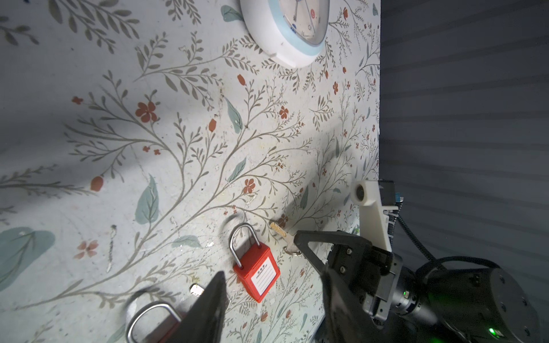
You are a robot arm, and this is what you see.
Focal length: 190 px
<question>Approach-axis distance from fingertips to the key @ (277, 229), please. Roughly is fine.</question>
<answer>Roughly 13 centimetres</answer>
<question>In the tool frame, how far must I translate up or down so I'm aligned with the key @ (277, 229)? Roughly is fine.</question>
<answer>8 centimetres down</answer>
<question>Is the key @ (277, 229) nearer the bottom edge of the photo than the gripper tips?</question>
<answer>No</answer>
